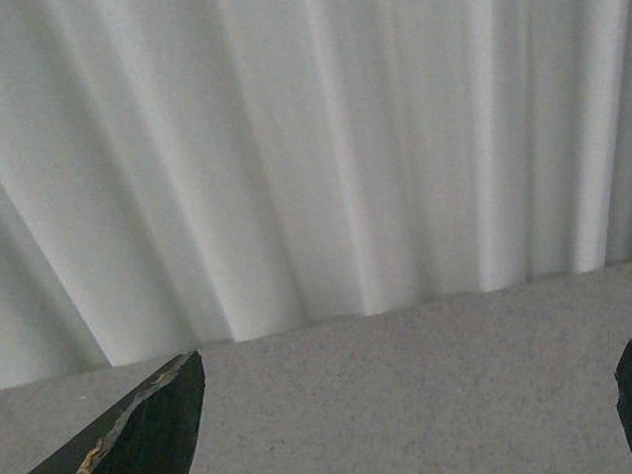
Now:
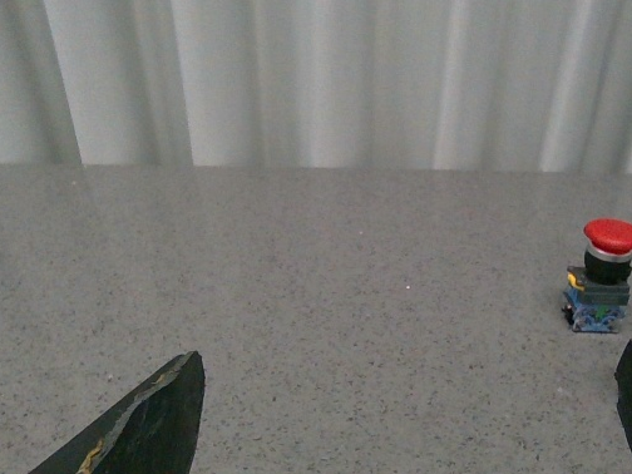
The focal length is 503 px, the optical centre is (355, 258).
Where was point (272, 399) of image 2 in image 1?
out of view
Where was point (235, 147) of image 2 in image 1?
[148, 340]
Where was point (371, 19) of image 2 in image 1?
[256, 189]
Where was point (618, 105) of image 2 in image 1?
[550, 209]
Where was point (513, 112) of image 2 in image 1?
[437, 241]
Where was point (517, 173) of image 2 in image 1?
[456, 304]
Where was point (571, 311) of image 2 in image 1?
out of view
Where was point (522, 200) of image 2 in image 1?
[462, 358]
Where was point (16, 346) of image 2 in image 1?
out of view
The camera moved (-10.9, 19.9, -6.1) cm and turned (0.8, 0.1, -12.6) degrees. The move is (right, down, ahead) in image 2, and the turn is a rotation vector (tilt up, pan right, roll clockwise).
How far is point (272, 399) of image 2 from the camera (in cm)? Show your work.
In image 1: out of view, so can't triangulate
Depth ~ 30.2 cm
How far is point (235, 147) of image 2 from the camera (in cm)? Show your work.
In image 1: (148, 340)
Lens distortion: small
Without the rotation = (148, 340) rotated by (-0.8, -0.1, 12.6) degrees = (133, 300)
Shift in y = 300 - 147 = 153 px
Pixels from centre = 300 - 258 = 42 px
Depth = (focal length * move down - pixels from centre * move ahead) / shift = (503 * 19.9 - 42 * (-6.1)) / 153 = (10009.7 - (-256.2)) / 153 = 10265.9 / 153 = 67.1 cm
